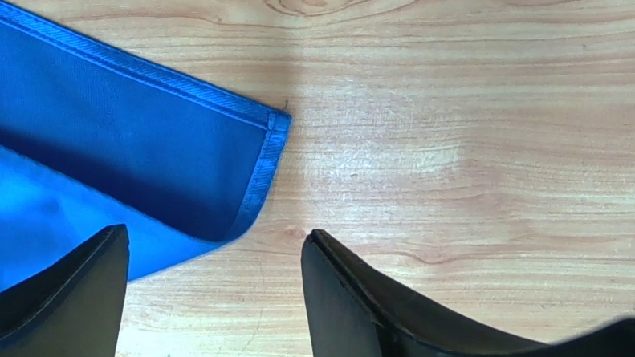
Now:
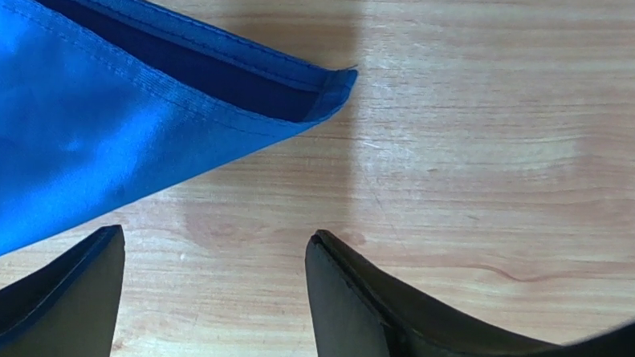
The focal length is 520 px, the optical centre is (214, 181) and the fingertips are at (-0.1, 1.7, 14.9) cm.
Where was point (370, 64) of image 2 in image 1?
[300, 94]
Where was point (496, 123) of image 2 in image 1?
[398, 136]
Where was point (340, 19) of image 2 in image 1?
[275, 60]
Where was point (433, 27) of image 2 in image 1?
[344, 65]
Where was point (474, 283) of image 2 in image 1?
[395, 267]
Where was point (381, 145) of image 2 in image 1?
[313, 156]
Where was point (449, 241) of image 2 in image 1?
[372, 232]
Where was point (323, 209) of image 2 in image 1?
[271, 210]
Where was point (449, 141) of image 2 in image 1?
[364, 151]
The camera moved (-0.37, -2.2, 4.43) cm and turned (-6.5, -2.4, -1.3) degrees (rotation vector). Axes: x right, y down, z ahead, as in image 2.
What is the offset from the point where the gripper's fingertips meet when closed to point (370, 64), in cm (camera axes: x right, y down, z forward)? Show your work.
Same point in image 1: (300, 94)
Lens distortion: small
Corrected for the turn = (300, 94) rotated by (6.5, 2.4, 1.3) degrees = (328, 33)
Disparity in x = 328 - 370 = -42 px
Pixels from centre = 328 - 214 = 114 px
Depth = (focal length * move right - pixels from centre * move ahead) / disparity = (520 * (-0.37) - 114 * 4.43) / (-42) = (-192.4 - 505.02) / (-42) = -697.42 / (-42) = 16.6 cm
Right of the camera = (x - centre x) * depth / focal length = (370 - 214) * 16.6 / 520 = 5.0 cm
Down from the camera = (y - centre y) * depth / focal length = (64 - 181) * 16.6 / 520 = -3.7 cm
From the fingertips = (right, down, depth) - fingertips = (5.0, -3.7, 16.6) - (-0.1, 1.7, 14.9) = (5.1, -5.4, 1.7) cm
Would closing now pinch that exact spot? no
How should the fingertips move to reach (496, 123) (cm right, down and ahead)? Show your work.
Same point in image 1: (398, 136)
Lens distortion: small
Corrected for the turn = (398, 136) rotated by (6.5, 2.4, 1.3) degrees = (428, 79)
Disparity in x = 428 - 496 = -68 px
Pixels from centre = 428 - 214 = 214 px
Depth = (focal length * move right - pixels from centre * move ahead) / disparity = (520 * (-0.37) - 214 * 4.43) / (-68) = (-192.4 - 948.02) / (-68) = -1140.42 / (-68) = 16.8 cm
Right of the camera = (x - centre x) * depth / focal length = (496 - 214) * 16.8 / 520 = 9.1 cm
Down from the camera = (y - centre y) * depth / focal length = (123 - 181) * 16.8 / 520 = -1.9 cm
From the fingertips = (right, down, depth) - fingertips = (9.1, -1.9, 16.8) - (-0.1, 1.7, 14.9) = (9.2, -3.6, 1.9) cm
Would closing now pinch that exact spot? no
